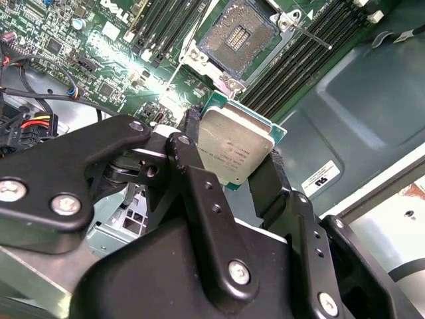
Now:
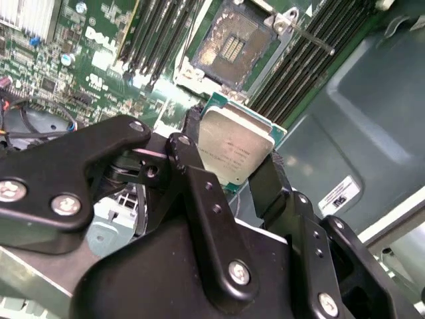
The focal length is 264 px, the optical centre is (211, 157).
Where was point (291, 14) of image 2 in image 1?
[294, 15]
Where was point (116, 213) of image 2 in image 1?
hidden
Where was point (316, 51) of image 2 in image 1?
[312, 52]
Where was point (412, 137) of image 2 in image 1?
[388, 129]
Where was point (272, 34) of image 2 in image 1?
[275, 30]
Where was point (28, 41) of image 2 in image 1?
[41, 0]
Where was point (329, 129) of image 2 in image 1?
[316, 122]
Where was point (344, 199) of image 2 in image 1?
[325, 179]
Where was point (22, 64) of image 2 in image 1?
[30, 21]
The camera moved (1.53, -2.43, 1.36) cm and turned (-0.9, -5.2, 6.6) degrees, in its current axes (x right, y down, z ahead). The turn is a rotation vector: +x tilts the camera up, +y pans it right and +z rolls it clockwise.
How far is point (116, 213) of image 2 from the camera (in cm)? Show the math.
In image 1: hidden, so can't triangulate
Estimated depth ~ 22.8 cm
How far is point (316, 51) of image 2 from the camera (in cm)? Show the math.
In image 1: (312, 52)
Lens distortion: small
With the camera's turn undone = (312, 52) rotated by (0.9, 5.2, -6.6) degrees = (327, 30)
Parallax in y = 30 - 51 = -21 px
Pixels from centre = 30 - 157 = -127 px
Depth = (focal length * move down - pixels from centre * move ahead) / parallax = (264 * (-2.43) - (-127) * 1.36) / (-21) = (-641.52 - (-172.72)) / (-21) = -468.8 / (-21) = 22.3 cm
